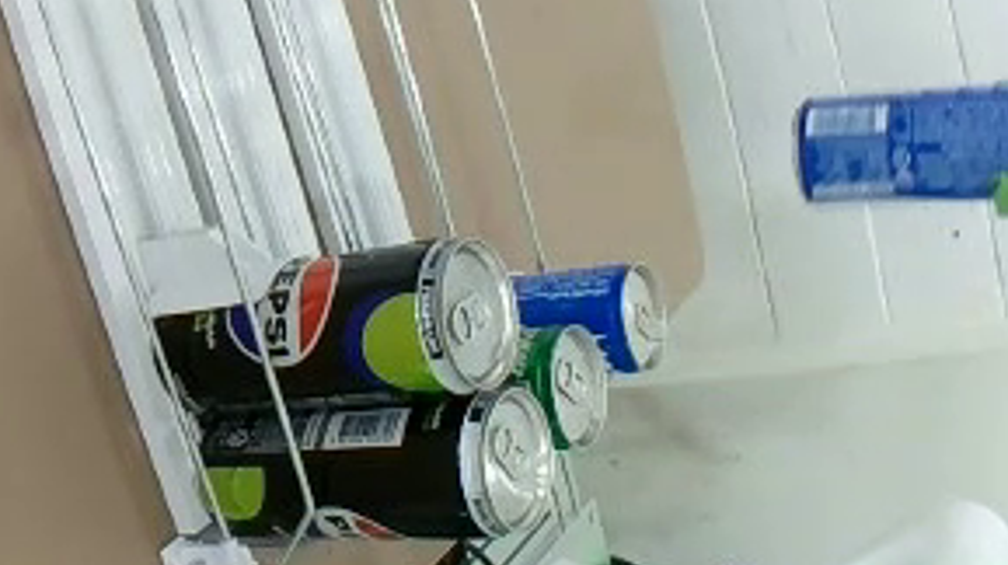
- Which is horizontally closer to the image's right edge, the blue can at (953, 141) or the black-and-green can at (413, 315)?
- The blue can.
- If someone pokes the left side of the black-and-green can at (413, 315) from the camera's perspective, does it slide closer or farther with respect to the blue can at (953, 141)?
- Closer.
